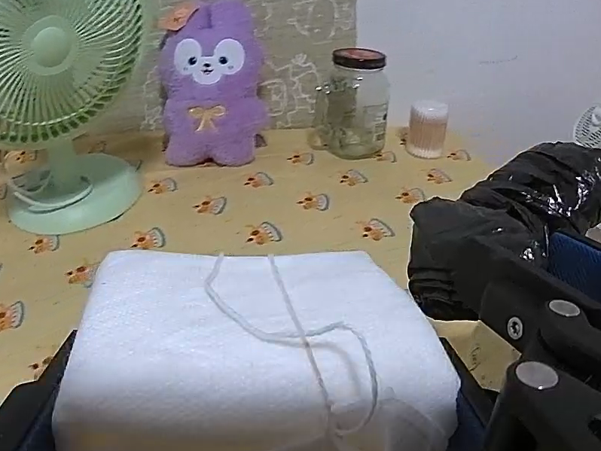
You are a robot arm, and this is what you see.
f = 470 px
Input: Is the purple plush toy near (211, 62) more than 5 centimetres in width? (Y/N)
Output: Y
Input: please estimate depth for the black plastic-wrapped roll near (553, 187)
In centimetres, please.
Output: 14.1 centimetres
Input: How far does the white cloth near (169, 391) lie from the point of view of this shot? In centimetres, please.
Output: 8.0 centimetres
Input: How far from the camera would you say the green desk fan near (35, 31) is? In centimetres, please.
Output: 33.1 centimetres
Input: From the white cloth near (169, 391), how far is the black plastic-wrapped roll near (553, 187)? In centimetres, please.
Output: 14.3 centimetres
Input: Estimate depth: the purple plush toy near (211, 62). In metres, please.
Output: 0.563 metres
